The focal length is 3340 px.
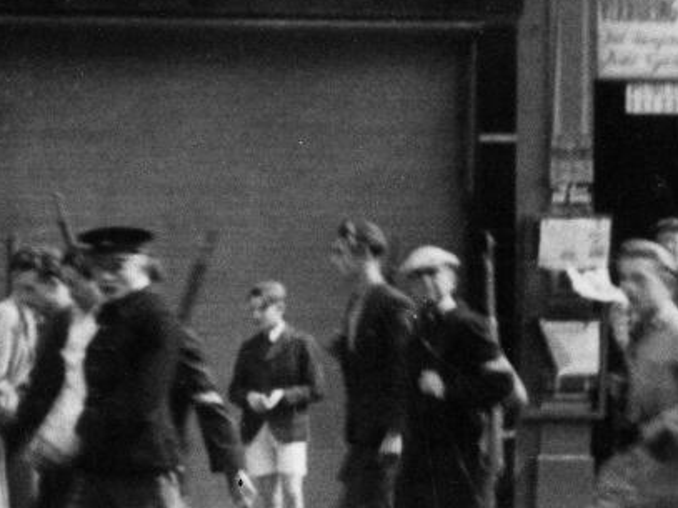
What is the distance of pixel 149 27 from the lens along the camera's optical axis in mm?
19427

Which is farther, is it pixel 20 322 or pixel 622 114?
pixel 622 114

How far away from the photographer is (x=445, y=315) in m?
14.7

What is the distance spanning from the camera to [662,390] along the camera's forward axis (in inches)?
525

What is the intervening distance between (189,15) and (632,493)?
22.2ft

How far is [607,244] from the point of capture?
20198 millimetres

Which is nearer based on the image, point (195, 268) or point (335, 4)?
point (195, 268)

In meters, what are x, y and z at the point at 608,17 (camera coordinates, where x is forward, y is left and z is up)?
(20.34, -1.63, 1.43)

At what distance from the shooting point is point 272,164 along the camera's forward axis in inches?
778

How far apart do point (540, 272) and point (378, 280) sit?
5566mm

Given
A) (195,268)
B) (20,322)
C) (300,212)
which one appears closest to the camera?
(195,268)

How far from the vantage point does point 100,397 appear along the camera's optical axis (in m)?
13.0

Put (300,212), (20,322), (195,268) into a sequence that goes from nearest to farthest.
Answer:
(195,268)
(20,322)
(300,212)

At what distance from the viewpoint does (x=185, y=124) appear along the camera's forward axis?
19.6 meters

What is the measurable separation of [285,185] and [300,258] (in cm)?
44

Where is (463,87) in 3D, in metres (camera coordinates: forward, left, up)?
(20.13, -0.75, 1.00)

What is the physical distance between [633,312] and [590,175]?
20.4 feet

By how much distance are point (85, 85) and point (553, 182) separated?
2914 mm

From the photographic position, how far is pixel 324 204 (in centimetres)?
1987

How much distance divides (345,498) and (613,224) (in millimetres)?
6006

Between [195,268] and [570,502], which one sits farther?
[570,502]

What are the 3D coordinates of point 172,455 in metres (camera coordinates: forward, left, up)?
(12.91, 0.64, -0.78)

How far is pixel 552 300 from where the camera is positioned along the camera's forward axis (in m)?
20.1
